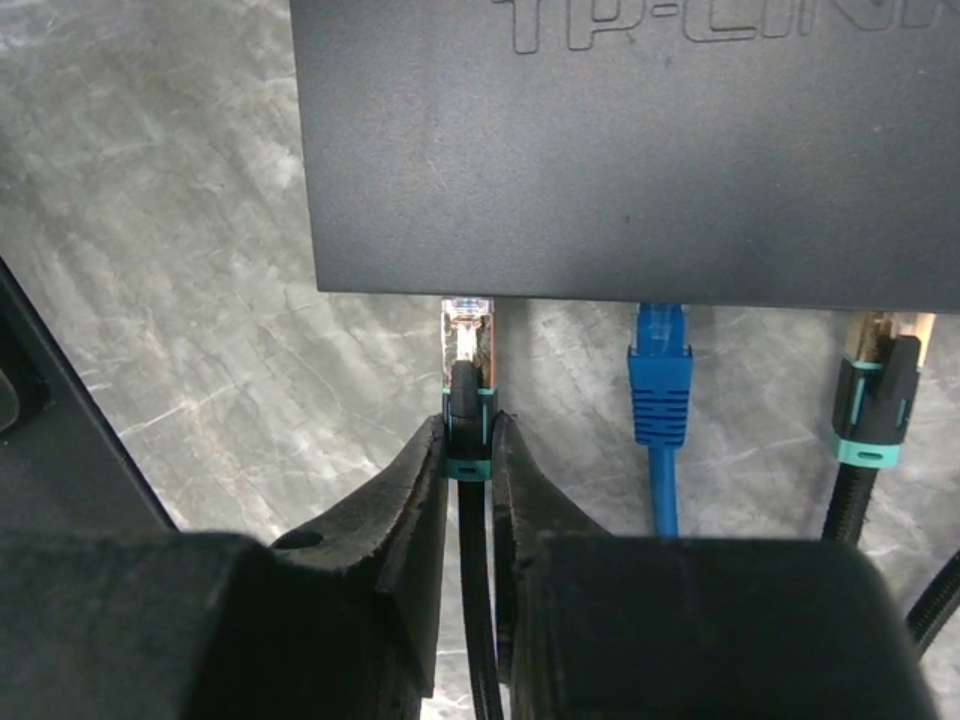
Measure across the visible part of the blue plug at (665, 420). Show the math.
True size ≈ 1.1 cm
Edge pixels: (633, 420), (686, 420)
Size in pixels = 686 − 633 = 53 px
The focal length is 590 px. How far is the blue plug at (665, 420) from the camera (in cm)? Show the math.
Distance = focal length × true size ÷ size in pixels = 590 × 1.1 ÷ 53 = 12.2 cm
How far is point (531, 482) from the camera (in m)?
0.098
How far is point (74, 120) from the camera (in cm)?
16.2
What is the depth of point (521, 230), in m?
0.111
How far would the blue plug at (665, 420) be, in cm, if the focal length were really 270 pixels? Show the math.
Distance = focal length × true size ÷ size in pixels = 270 × 1.1 ÷ 53 = 5.6 cm
